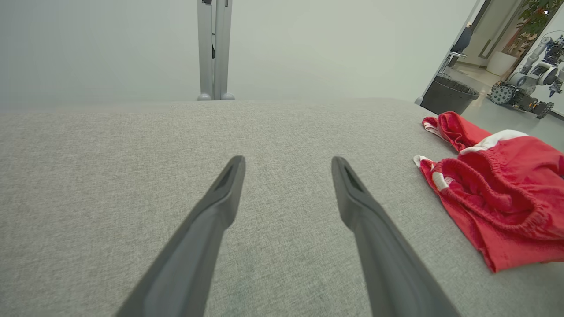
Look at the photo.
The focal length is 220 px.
**Give me the range from the camera to point column 72, row 303.**
Its depth is about 11.2 cm.

**What's the camera's distance to point column 118, row 102?**
I'd say 53.9 cm.

**Need depth of point column 471, row 178 from the camera.**
It's roughly 23.7 cm from the lens.

**Quick one: point column 380, row 223 or point column 52, row 116, which is farther out from the camera?**
Point column 52, row 116, I'd say.

**How far off is point column 122, row 145 from whoever took this picture?**
That's 21.6 cm.

**How far back from the lens is point column 111, row 232?**
About 14.6 cm.

